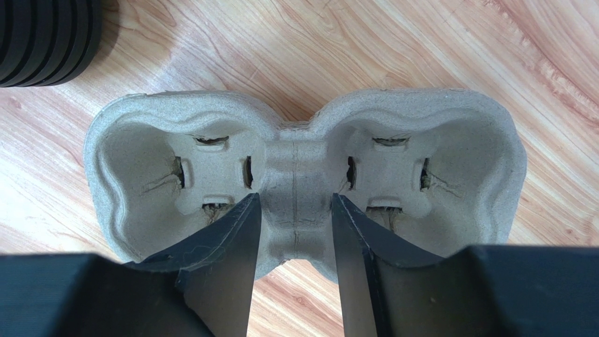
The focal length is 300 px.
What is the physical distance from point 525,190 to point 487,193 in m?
0.097

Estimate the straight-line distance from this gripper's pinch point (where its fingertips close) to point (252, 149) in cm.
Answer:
5.4

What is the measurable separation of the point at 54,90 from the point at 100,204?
0.111 meters

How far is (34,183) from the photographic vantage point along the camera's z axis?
23.5cm

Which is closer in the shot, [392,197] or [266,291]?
[392,197]

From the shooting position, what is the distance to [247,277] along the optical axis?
0.111 meters

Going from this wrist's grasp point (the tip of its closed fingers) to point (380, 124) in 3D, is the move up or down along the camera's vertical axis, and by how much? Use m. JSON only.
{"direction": "up", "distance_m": 0.038}

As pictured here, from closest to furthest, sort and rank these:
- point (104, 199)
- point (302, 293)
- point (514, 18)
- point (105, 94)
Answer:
point (104, 199) → point (514, 18) → point (105, 94) → point (302, 293)

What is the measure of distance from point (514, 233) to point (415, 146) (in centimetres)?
11.9

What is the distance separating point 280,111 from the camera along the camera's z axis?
20.5 cm

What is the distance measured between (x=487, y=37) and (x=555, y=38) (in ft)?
0.131

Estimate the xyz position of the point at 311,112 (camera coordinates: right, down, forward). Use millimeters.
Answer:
(11, -37, 204)

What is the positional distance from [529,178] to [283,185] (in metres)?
0.181

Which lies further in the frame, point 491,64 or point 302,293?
point 302,293

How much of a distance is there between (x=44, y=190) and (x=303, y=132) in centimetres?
22.6

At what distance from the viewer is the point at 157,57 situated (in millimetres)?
199

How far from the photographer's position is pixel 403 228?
184mm

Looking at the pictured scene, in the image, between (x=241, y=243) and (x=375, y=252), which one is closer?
(x=375, y=252)

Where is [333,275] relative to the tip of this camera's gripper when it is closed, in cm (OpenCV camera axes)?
(2.1, 4.1, 1.2)

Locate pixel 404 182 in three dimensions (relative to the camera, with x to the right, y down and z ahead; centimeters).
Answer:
(6.8, 1.0, 18.8)

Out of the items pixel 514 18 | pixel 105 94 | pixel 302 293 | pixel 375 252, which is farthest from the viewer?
pixel 302 293

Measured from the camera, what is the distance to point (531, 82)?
190mm

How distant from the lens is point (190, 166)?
0.646ft

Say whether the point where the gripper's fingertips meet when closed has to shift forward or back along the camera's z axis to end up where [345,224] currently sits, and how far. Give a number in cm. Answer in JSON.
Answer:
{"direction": "back", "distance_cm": 4.4}

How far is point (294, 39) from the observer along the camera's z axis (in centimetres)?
19.0

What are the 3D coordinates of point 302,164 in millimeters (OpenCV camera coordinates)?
(3, -1, 144)

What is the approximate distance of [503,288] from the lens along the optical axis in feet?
0.103
